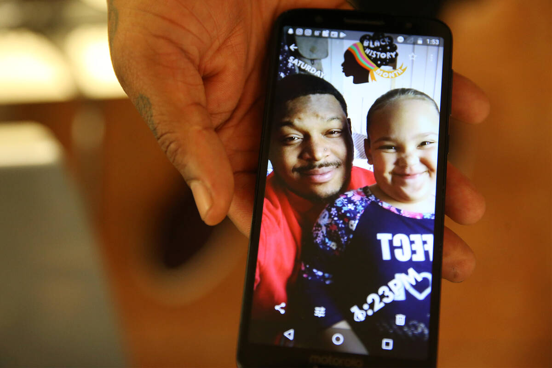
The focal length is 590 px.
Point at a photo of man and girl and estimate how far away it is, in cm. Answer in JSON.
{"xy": [349, 211], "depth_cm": 23.2}
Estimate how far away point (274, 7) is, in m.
0.262
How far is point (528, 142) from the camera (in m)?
0.314
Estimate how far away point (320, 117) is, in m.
0.237
